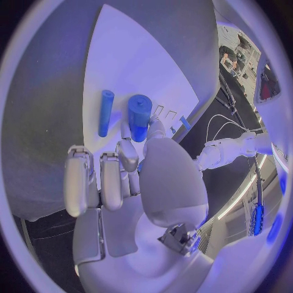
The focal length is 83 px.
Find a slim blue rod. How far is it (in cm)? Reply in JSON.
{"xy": [105, 112], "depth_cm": 8.4}
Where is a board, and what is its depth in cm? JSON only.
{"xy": [140, 55], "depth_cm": 7.1}
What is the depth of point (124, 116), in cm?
12.4
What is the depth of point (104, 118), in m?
0.087
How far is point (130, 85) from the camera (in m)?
0.093
